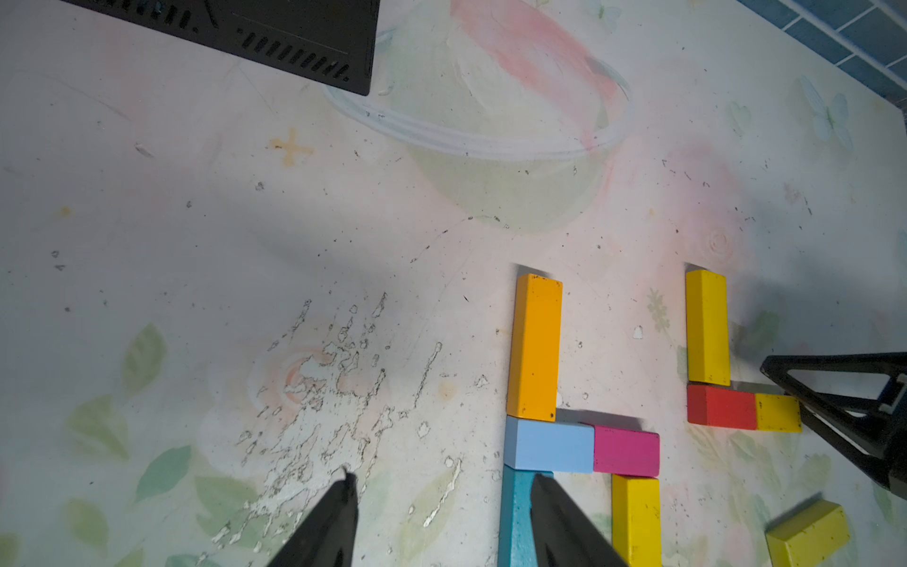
Prompt: teleop check: sideways distance from claw to the teal block at (515,519)?
1: 4.2 centimetres to the right 2: 4.2 centimetres to the left
Response: 1

Prompt: How far in the gripper's pointing direction does the teal block at (515,519) lie beyond the fingertips?
1: 5.2 centimetres 2: 7.6 centimetres 3: 3.6 centimetres
Response: 1

Prompt: Is it an upward or downward move in the gripper's image to point at the teal block at (515,519)?
1: down 2: up
Response: 1

